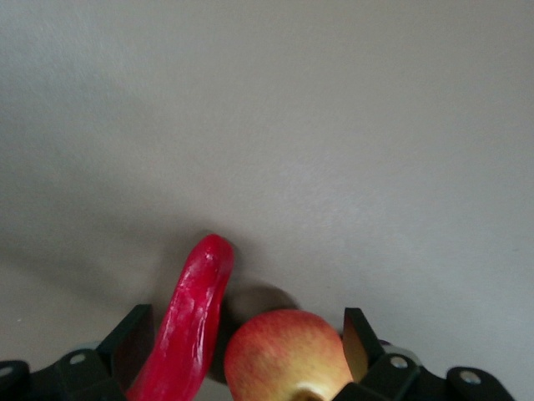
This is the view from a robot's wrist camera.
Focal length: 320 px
Question: If a robot correctly reported which side of the red chili pepper at (187, 322) the pomegranate-like fruit at (284, 354) is on, what did it report, right or left?
Answer: right

Question: If the picture were rotated 90 degrees clockwise, would the red chili pepper at (187, 322) appear above or below the pomegranate-like fruit at (284, 354)?
Answer: above

